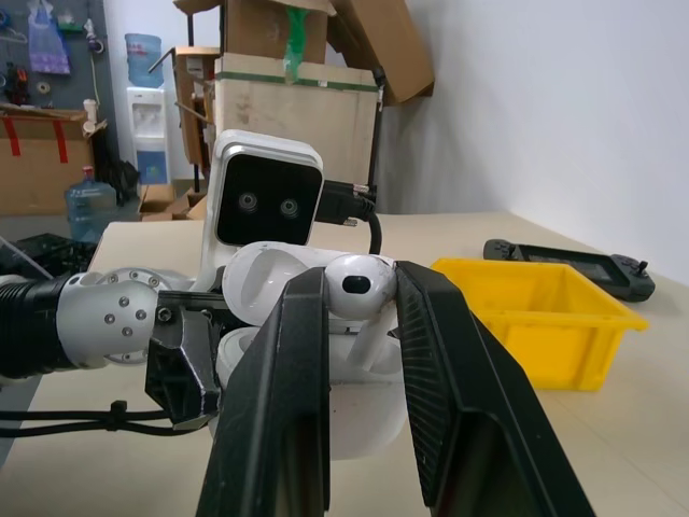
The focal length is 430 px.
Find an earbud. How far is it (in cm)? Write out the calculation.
Location: (362, 282)
Endpoints: (360, 255), (360, 320)
Size in the image = 320 - 255 = 65 px
Actual size: about 1.5 cm
Depth = focal length * actual size / size in the image = 430 * 1.5 / 65 = 9.9 cm
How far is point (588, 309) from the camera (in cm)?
41.2
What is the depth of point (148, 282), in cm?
23.8
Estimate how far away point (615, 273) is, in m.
0.613
